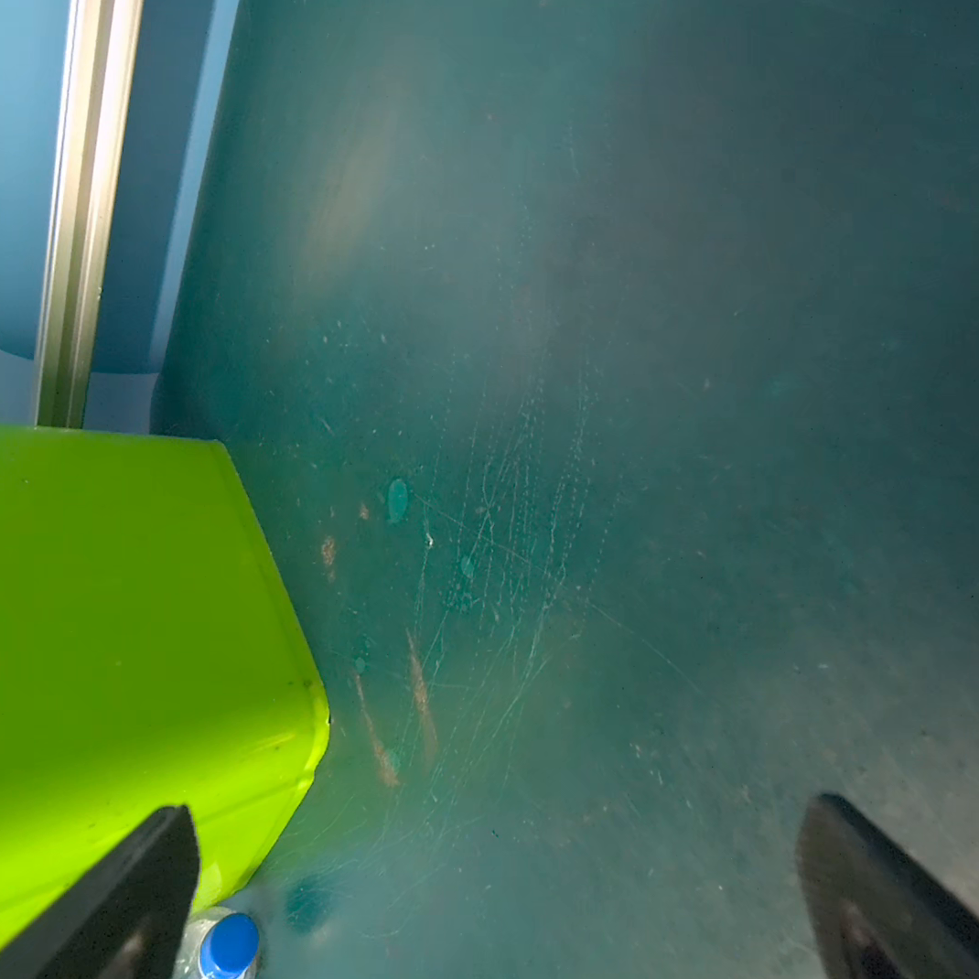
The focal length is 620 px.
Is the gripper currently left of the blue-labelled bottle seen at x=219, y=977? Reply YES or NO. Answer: NO
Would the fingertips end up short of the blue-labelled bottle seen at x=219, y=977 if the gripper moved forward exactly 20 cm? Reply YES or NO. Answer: NO
